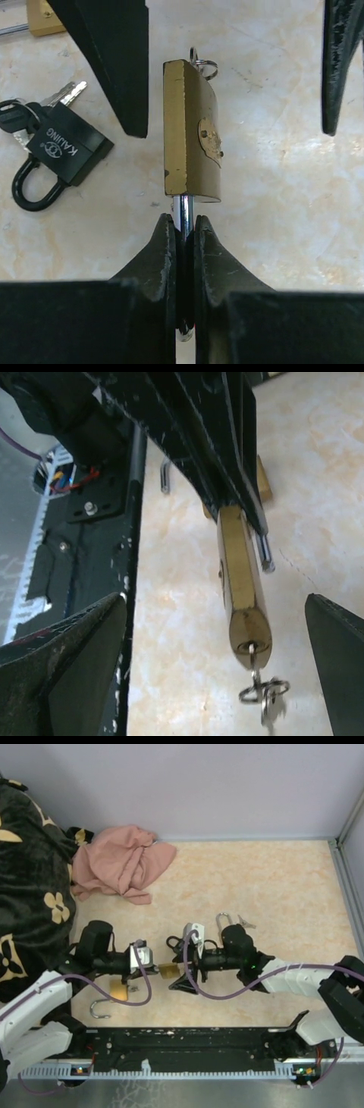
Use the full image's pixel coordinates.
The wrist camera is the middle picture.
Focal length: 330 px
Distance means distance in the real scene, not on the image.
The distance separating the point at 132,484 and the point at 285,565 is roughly 20.2 cm.
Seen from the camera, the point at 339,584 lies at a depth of 24.5 cm.
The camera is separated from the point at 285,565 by 27.0 cm.
